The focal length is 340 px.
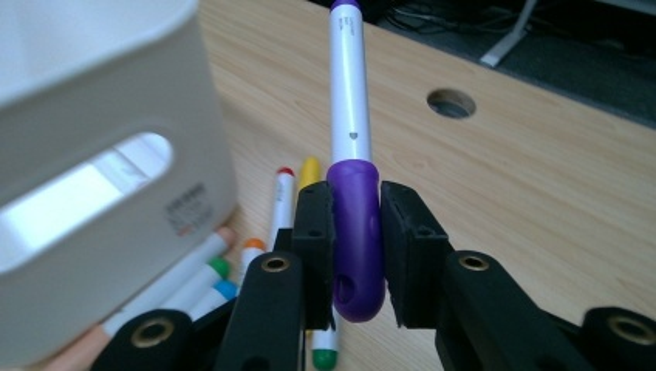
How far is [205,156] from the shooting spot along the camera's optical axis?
17.9 centimetres

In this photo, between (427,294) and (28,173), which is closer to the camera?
(427,294)

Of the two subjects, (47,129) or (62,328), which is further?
(62,328)

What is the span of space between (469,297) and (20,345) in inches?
8.04

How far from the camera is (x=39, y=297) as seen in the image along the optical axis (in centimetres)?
14.6

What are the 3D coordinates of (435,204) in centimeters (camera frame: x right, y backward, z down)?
(8.4, -25.9, 1.4)

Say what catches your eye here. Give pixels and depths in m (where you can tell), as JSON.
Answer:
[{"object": "white marker", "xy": [350, 116]}, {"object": "white bin", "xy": [93, 186], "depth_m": 0.259}]

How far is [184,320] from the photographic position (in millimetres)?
60

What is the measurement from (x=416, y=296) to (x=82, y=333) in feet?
0.63

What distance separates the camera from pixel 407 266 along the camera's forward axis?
0.08 metres

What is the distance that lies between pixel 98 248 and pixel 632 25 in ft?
7.33

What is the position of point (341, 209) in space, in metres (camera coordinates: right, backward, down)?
(0.005, -0.107, 0.007)

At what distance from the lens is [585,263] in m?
0.23

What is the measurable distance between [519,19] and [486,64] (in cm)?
34.9

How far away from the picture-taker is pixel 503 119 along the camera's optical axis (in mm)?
323

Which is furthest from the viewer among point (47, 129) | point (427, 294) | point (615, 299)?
point (615, 299)

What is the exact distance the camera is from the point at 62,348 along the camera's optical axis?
0.18 meters

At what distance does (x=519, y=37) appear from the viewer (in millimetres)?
1606
